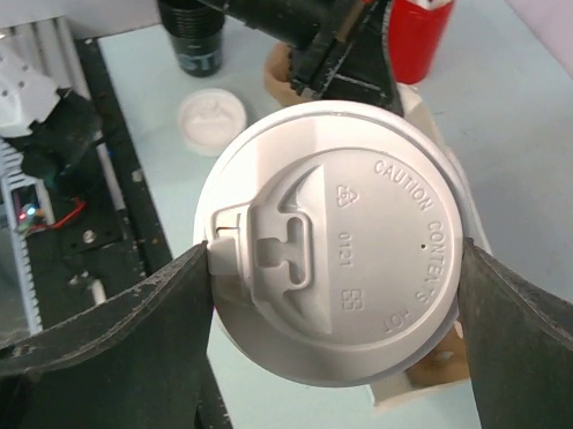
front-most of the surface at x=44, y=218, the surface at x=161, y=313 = surface at x=161, y=313
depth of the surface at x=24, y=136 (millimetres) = 531
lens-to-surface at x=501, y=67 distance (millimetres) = 793
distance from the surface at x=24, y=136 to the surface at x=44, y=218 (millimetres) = 135
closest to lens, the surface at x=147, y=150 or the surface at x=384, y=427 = surface at x=384, y=427
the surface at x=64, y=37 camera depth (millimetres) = 788
